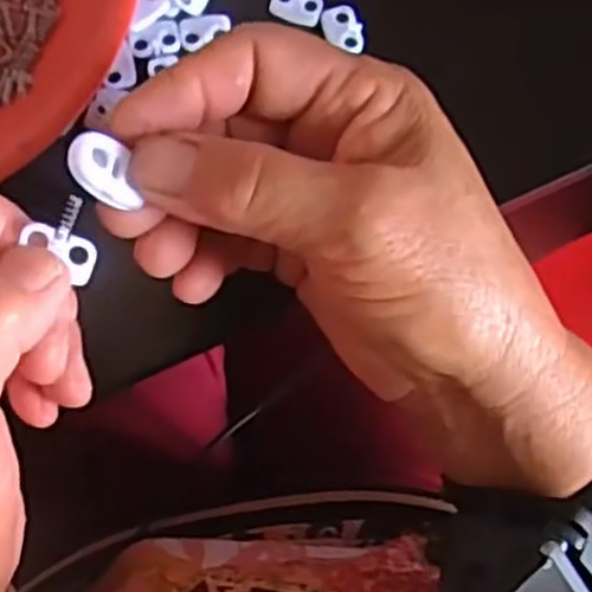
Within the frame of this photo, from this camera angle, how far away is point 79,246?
223 mm

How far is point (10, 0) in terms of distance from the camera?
326mm

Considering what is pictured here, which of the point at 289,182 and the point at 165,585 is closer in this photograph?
the point at 289,182

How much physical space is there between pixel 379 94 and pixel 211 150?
0.047 metres

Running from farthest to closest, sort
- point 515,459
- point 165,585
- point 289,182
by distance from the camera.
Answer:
point 165,585 → point 515,459 → point 289,182

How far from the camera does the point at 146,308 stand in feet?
0.978

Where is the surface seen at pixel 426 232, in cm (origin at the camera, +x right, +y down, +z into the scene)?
(3.2, -1.5, 21.6)

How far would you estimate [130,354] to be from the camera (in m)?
0.298

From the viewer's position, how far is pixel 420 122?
0.231 meters

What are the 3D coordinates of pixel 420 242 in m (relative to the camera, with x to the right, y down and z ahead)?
(0.031, -0.013, 0.215)

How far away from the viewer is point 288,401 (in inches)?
18.27

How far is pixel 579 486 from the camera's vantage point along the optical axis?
244 millimetres

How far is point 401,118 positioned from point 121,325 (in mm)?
121

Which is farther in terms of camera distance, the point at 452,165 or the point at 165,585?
the point at 165,585

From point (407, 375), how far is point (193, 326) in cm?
9.2

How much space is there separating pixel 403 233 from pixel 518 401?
5.9cm

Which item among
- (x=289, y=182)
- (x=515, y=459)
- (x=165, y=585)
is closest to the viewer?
(x=289, y=182)

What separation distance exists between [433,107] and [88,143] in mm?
89

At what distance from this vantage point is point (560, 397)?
0.772ft

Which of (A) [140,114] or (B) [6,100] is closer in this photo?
(A) [140,114]

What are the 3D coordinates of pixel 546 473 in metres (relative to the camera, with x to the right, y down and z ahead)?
(0.072, 0.051, 0.244)

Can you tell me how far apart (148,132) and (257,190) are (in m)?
0.034

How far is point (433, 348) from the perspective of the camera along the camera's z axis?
0.736 ft
